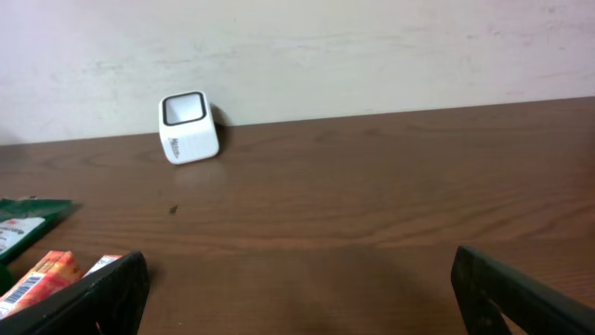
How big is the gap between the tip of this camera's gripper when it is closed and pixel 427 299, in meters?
0.209

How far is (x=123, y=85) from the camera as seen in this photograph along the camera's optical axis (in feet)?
1.934

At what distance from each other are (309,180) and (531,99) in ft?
1.561

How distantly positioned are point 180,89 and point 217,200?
29.2 cm

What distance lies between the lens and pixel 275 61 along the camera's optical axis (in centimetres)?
55.2

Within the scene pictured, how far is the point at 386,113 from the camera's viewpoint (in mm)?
587

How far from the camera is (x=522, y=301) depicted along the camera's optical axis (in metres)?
0.067

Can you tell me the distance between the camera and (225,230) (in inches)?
13.94

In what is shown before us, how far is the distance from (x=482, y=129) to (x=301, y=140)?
0.981 feet

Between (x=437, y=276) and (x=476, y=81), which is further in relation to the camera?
(x=476, y=81)

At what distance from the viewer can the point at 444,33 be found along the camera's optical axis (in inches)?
20.21

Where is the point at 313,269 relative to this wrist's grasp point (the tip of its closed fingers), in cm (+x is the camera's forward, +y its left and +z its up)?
(19.8, -1.9, -6.5)

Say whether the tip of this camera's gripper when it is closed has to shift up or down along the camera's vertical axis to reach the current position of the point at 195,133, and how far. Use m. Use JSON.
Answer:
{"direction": "up", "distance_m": 0.087}

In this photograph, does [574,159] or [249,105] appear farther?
[249,105]

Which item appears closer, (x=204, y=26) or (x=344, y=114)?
(x=204, y=26)

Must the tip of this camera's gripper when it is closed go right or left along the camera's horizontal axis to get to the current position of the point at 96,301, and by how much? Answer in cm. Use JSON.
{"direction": "left", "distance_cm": 4.7}

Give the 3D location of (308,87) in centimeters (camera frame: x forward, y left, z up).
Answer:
(57.3, -2.5, 15.0)

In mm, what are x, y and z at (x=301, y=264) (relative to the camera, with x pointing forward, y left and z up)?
(299, -7, -97)

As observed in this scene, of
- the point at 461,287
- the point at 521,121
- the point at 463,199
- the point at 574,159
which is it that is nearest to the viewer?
the point at 461,287

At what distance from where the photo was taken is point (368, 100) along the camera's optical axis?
58.1 centimetres

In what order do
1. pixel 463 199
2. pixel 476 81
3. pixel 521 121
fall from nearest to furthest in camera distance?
pixel 463 199 < pixel 521 121 < pixel 476 81

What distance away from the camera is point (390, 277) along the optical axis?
0.901ft

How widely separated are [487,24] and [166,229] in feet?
1.944

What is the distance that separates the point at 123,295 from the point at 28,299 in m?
0.239

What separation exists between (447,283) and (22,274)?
1.439ft

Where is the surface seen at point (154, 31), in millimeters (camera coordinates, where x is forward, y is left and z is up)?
(533, 249, 240)

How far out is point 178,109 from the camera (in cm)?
51.5
